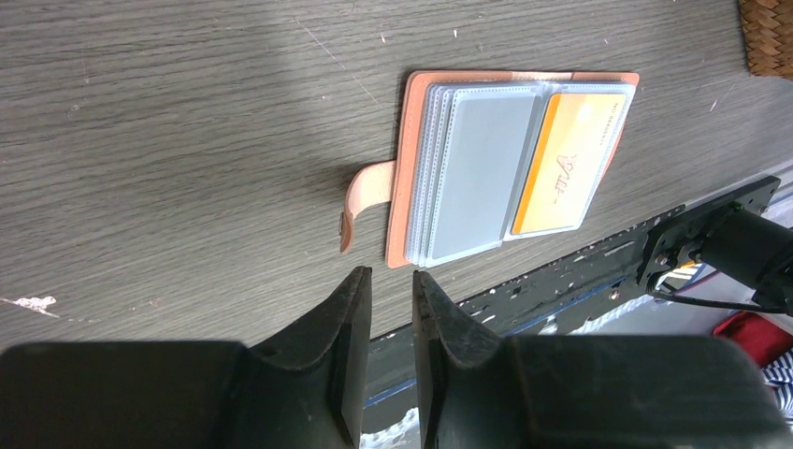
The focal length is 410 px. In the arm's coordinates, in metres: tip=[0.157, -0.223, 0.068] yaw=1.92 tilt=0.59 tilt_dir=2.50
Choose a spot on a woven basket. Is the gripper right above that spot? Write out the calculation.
Woven basket: at (764, 49)
Where the gripper would land: (333, 209)
Gap right in the image ≈ 0.301 m
Gap up in the image ≈ 0.053 m
Image right, in the arm's axes = (cos(yaw), sin(yaw)) = (cos(1.92), sin(1.92)) = (-0.342, 0.940)
Image up, in the arm's axes = (-sin(yaw), cos(yaw)) = (-0.940, -0.342)
Move = gap right × image right + gap up × image up = 0.301 × (-0.342, 0.940) + 0.053 × (-0.940, -0.342) = (-0.153, 0.265) m
New position = tip + move = (0.157, -0.223) + (-0.153, 0.265) = (0.004, 0.042) m
Length of the move = √((-0.153)² + 0.265²) = 0.306 m
Lined up (within 0.02 m)? 0.306 ≥ 0.02, so no
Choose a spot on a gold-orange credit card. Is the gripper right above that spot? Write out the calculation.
Gold-orange credit card: at (576, 142)
Where the gripper would land: (333, 209)
Gap right in the image ≈ 0.139 m
Gap up in the image ≈ 0.014 m
Image right, in the arm's axes = (cos(yaw), sin(yaw)) = (cos(1.92), sin(1.92)) = (-0.342, 0.940)
Image up, in the arm's axes = (-sin(yaw), cos(yaw)) = (-0.940, -0.342)
Move = gap right × image right + gap up × image up = 0.139 × (-0.342, 0.940) + 0.014 × (-0.940, -0.342) = (-0.061, 0.126) m
New position = tip + move = (0.157, -0.223) + (-0.061, 0.126) = (0.096, -0.097) m
Length of the move = √((-0.061)² + 0.126²) = 0.140 m
Lined up (within 0.02 m)? 0.140 ≥ 0.02, so no
